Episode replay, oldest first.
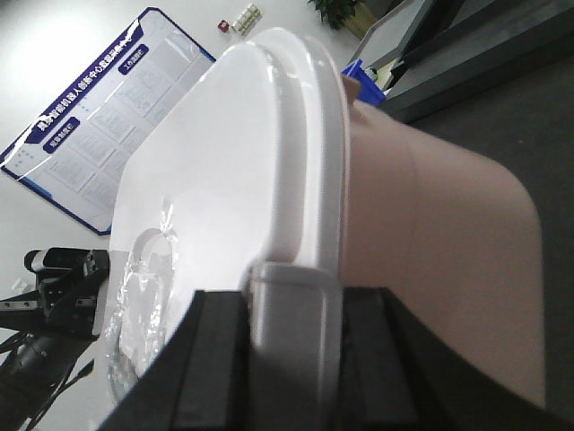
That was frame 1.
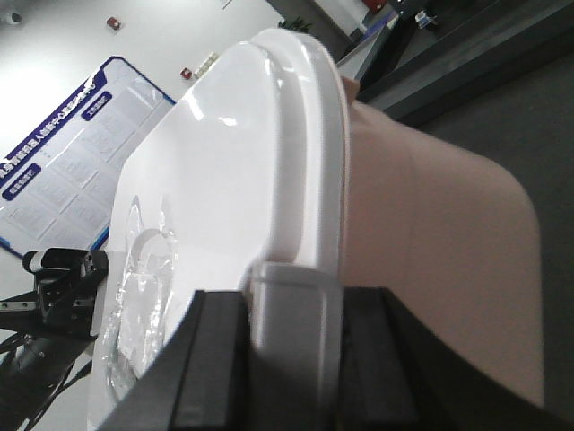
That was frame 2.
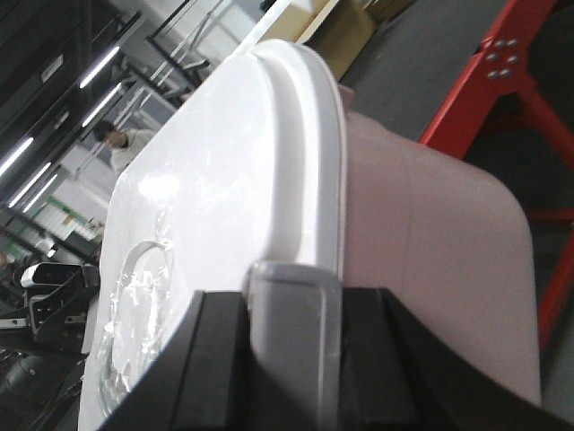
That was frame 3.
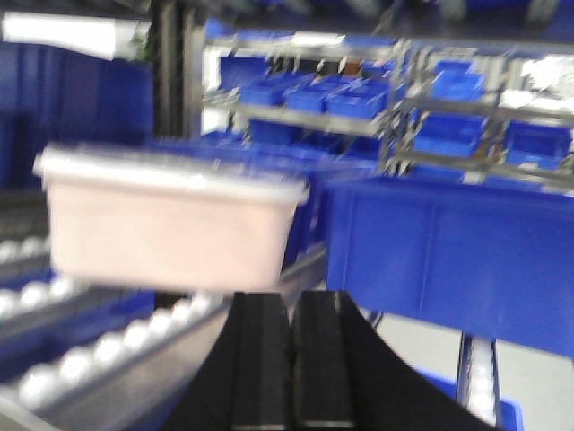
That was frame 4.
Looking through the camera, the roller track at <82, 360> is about 394 mm away.
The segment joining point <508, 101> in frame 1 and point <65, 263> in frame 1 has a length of 690 mm.
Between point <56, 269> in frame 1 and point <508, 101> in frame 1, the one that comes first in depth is point <56, 269> in frame 1.
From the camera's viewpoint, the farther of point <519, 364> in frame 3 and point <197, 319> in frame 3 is point <519, 364> in frame 3.
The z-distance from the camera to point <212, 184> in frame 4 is 501 mm.
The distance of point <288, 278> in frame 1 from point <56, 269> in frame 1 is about 429 mm.
